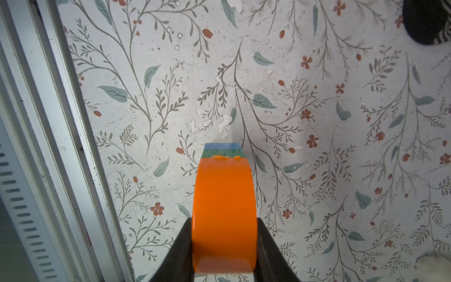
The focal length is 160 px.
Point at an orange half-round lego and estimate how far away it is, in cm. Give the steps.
Position in the image: (224, 210)
Edges: (192, 214), (256, 214)
Size in pixels = 256 - 192 = 64 px
Real size ~ 3.1 cm
Distance from the camera = focal length * real size / size in pixels = 160 * 3.1 / 64 = 7.8 cm
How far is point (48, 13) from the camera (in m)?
0.166
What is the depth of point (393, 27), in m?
0.187
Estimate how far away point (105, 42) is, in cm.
17.4
